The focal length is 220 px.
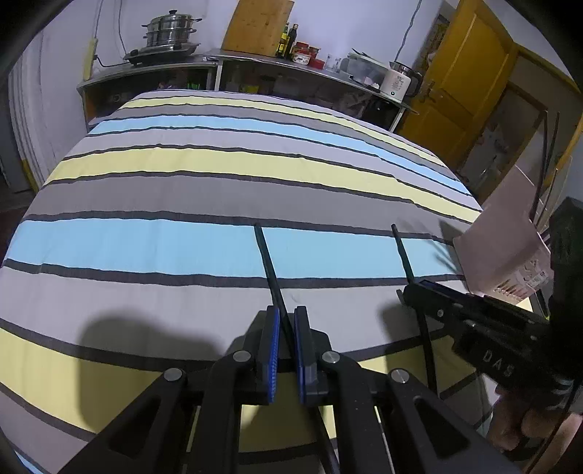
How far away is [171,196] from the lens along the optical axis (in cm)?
15.9

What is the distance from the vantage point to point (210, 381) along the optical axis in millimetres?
66

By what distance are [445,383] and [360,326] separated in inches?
3.76

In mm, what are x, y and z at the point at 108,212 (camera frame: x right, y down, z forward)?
(-143, -33, 133)

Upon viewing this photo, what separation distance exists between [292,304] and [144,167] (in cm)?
18.3

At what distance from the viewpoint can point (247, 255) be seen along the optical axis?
0.147 metres

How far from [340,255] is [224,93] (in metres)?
0.392

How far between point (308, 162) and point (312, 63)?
125.8 cm

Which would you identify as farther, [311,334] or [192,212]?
[192,212]

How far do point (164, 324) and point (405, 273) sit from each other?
18.6 cm

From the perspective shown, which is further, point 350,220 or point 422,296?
point 350,220

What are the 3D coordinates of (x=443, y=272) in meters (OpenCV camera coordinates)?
(0.160, 0.019, 0.191)

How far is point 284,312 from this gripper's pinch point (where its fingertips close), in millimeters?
3

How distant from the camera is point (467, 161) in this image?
2412mm

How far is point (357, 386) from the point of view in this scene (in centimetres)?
6.3

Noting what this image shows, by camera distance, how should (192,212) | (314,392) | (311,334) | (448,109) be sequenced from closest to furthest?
(314,392)
(311,334)
(192,212)
(448,109)

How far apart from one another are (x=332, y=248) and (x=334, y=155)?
156mm

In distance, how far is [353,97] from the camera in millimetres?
1167

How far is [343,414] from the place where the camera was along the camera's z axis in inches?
2.09

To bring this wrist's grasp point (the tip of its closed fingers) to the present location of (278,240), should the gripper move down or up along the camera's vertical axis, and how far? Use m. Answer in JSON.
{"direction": "up", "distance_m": 0.045}

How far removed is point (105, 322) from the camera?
94mm

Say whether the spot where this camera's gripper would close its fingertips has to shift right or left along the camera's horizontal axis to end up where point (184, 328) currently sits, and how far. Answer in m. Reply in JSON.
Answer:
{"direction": "left", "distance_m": 0.057}

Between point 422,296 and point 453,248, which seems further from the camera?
point 453,248

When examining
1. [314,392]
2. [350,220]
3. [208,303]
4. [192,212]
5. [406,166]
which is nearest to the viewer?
[314,392]

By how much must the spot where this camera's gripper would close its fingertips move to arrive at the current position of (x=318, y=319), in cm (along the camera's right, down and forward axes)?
(1.9, 0.5, 0.4)

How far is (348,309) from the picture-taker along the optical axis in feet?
0.471

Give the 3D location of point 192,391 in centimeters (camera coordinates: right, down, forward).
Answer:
(-3.4, 4.9, 6.4)
